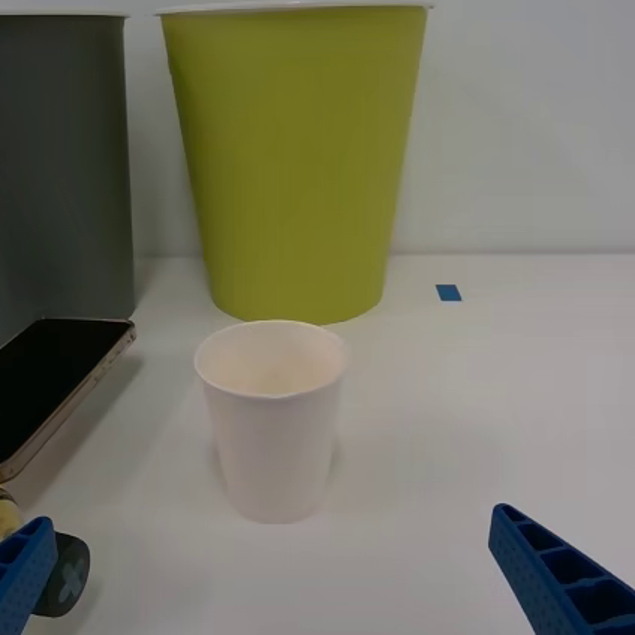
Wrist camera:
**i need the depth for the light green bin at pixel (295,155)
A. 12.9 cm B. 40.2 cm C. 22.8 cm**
B

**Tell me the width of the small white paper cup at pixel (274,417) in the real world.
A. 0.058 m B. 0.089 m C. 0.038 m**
A

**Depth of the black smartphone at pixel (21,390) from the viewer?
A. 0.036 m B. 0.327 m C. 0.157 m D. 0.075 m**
B

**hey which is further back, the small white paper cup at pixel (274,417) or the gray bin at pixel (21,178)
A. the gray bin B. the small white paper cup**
A

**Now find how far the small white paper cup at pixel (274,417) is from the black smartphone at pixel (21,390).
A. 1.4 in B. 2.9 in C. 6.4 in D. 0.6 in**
C

